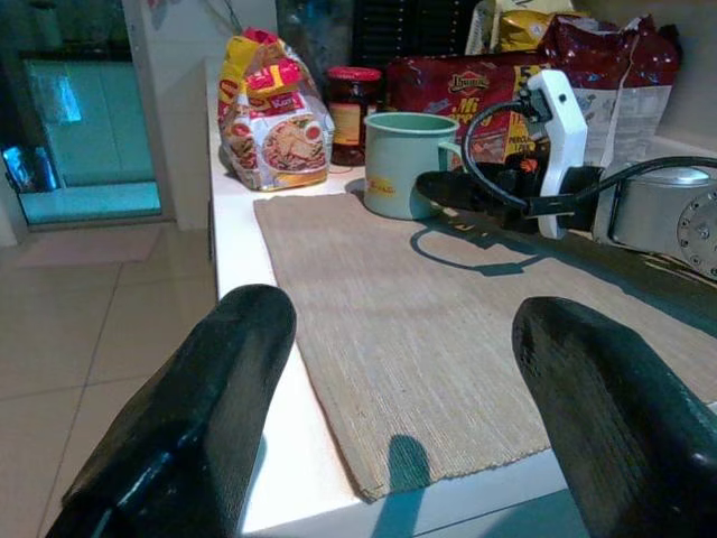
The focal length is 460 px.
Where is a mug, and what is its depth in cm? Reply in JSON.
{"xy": [406, 163], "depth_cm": 38.7}
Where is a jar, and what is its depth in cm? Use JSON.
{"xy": [353, 96], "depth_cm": 51.4}
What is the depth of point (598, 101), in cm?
52.0
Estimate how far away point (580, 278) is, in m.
0.325
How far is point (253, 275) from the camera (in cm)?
31.9
